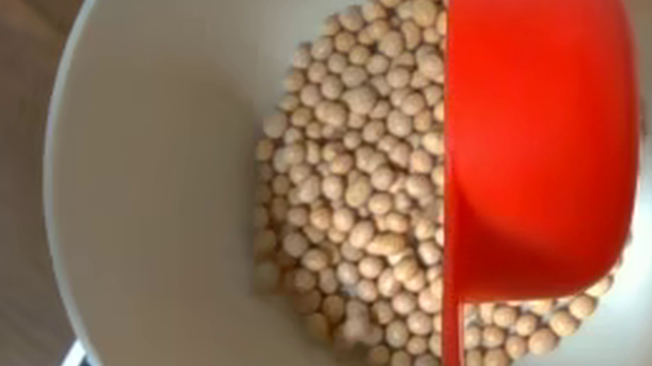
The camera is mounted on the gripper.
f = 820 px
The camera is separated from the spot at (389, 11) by 9.3 inches.
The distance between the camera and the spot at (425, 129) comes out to 8.9 inches.
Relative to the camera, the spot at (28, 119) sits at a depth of 12.0 inches.
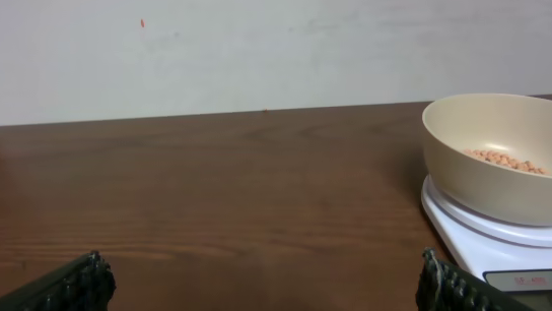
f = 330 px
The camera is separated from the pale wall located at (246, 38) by 21.8 inches.
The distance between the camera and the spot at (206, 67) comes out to 22.7 inches.
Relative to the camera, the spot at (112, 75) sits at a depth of 22.8 inches.
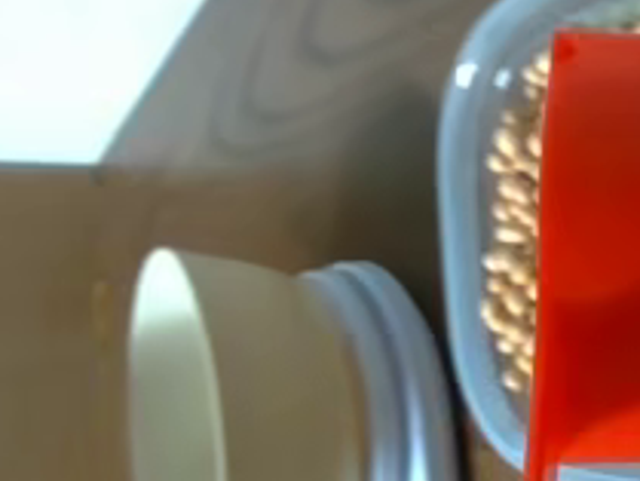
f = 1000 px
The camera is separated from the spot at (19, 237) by 47.6 inches.
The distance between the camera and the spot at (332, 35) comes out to 21.2 inches.
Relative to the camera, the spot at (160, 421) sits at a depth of 20.2 inches.
